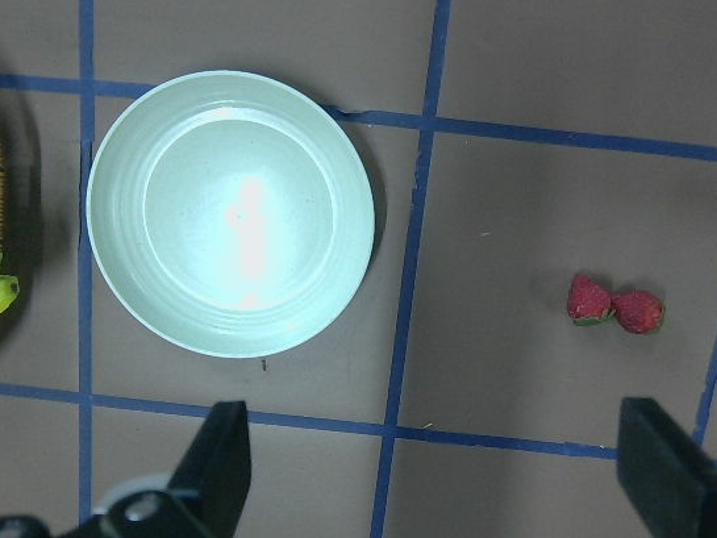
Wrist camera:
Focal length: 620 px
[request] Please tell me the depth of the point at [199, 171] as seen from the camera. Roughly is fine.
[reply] 17 inches
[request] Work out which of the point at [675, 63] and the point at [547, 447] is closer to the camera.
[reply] The point at [675, 63]
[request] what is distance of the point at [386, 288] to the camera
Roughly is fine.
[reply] 18 inches
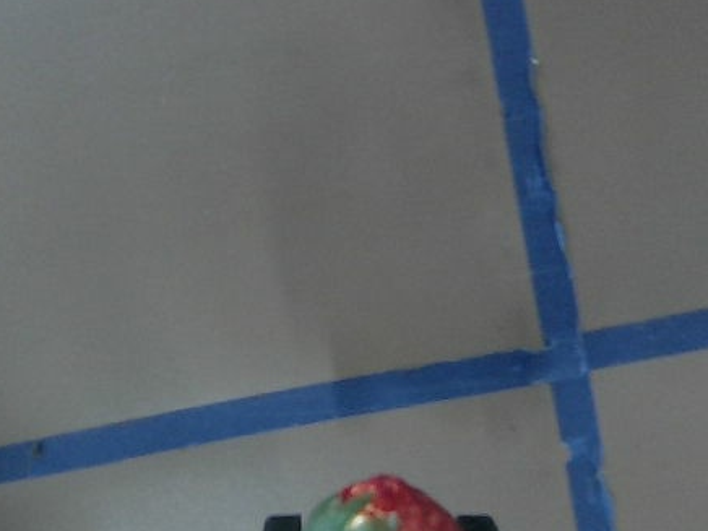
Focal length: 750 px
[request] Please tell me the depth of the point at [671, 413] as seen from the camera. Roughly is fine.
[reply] 8 inches
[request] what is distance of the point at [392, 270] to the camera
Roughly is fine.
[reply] 7 inches
